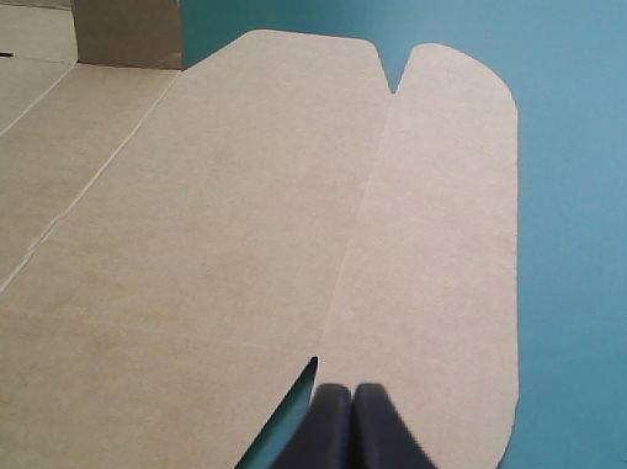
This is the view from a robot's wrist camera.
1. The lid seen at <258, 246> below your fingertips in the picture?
No.
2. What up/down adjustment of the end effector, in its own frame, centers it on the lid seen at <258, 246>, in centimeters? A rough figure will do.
5 cm down.
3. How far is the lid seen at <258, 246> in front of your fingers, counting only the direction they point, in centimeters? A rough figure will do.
Roughly 25 cm.
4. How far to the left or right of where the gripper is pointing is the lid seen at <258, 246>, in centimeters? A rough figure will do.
5 cm to the left.
